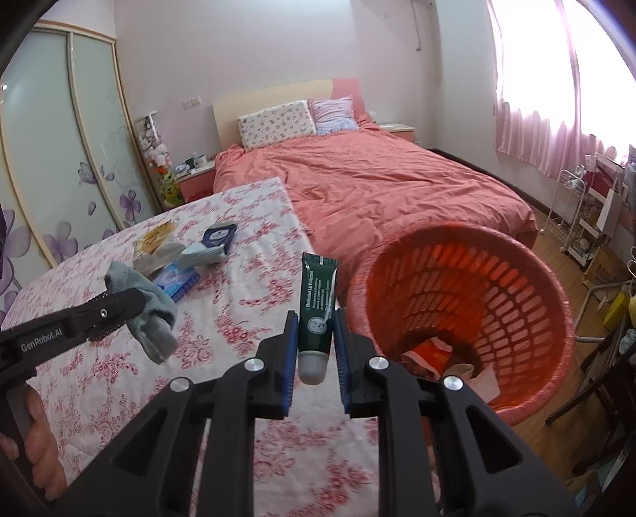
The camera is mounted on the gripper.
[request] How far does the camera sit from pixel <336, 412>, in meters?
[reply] 0.151 meters, roughly.
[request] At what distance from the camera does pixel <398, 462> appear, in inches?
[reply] Maybe 1.6 inches.
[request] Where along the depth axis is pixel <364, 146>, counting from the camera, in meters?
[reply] Roughly 1.606 meters from the viewpoint.
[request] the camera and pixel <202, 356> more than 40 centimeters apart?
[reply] no
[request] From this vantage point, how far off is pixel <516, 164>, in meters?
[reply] I'd estimate 1.669 meters.
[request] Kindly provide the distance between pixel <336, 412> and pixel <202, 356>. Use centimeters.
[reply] 13.2 centimeters
